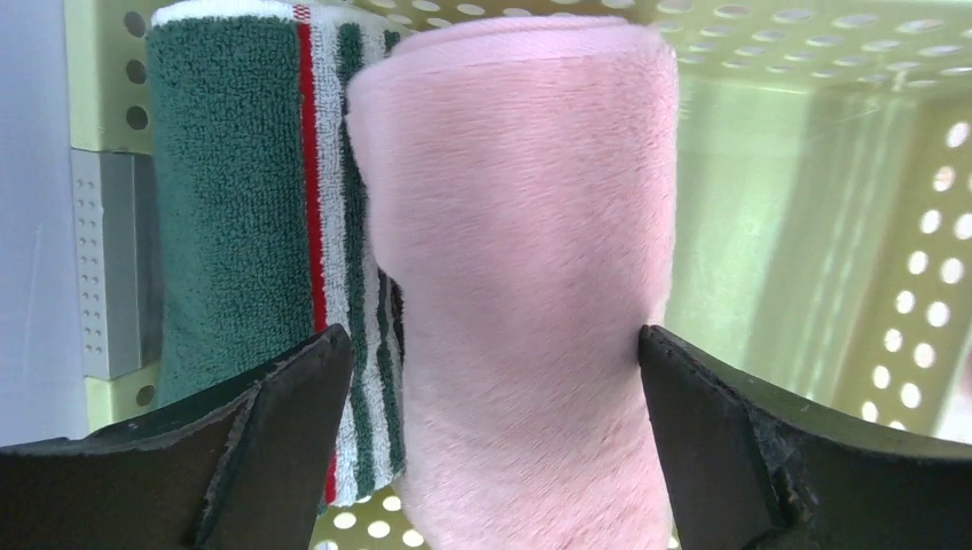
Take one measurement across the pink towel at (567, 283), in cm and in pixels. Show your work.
True size ~ 8.0 cm
Opposite edges: (400, 283), (669, 283)
Apparent size = 669 - 400 = 269 px
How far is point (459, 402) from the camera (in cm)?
14.7
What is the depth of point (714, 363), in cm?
11.1
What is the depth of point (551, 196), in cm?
12.6
